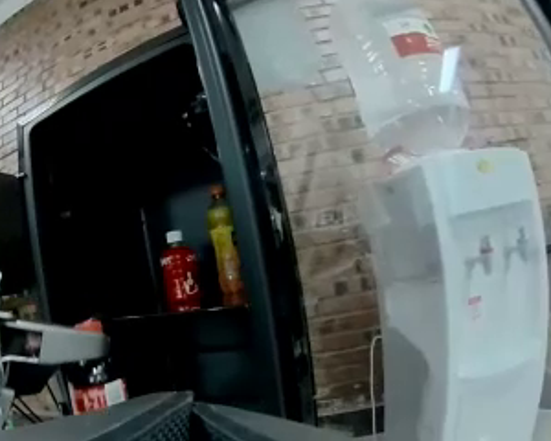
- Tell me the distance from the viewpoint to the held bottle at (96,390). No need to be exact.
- 19cm
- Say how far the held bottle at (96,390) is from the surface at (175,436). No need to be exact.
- 19cm
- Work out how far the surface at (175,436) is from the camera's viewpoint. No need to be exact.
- 8cm
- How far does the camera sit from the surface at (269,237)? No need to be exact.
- 24cm
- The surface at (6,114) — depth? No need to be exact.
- 105cm
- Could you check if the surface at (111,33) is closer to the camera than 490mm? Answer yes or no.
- no
